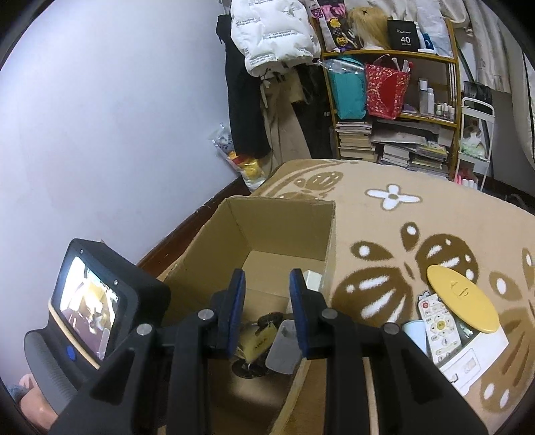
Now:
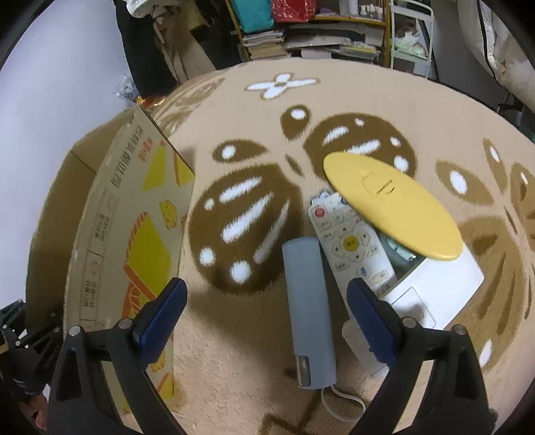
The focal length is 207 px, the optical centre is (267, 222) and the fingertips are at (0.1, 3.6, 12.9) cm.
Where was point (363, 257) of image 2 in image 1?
[446, 333]
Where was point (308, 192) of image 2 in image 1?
[417, 291]
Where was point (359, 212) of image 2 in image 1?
[447, 306]
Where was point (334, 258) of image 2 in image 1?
[431, 333]
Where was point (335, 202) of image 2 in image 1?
[434, 300]
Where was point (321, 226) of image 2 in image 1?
[425, 314]
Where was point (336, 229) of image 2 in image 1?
[434, 316]
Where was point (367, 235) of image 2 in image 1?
[449, 320]
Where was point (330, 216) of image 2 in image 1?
[431, 308]
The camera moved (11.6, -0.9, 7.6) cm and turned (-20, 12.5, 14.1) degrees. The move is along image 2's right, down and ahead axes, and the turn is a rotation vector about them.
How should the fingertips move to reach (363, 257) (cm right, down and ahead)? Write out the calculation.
Same point in image 1: (446, 333)
Lens distortion: too large to triangulate
Depth ≈ 13.5 cm
Right of the camera ≈ 6.9 cm
Down from the camera ≈ 2.6 cm
Offset = (right, down, depth) - fingertips = (6.9, 2.6, 13.5) - (0.1, 3.6, 12.9) = (6.8, -1.0, 0.6) cm
If I closed now, would that point be between the fingertips? no
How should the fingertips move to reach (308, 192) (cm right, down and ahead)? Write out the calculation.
Same point in image 1: (417, 291)
Lens distortion: too large to triangulate
Depth ≈ 18.1 cm
Right of the camera = (x - centre x) · depth / focal length = (308 - 267) · 18.1 / 207 = 3.6 cm
Down from the camera = (y - centre y) · depth / focal length = (192 - 222) · 18.1 / 207 = -2.6 cm
Offset = (right, down, depth) - fingertips = (3.6, -2.6, 18.1) - (0.1, 3.6, 12.9) = (3.5, -6.2, 5.2) cm
If I closed now, would that point be between the fingertips? no
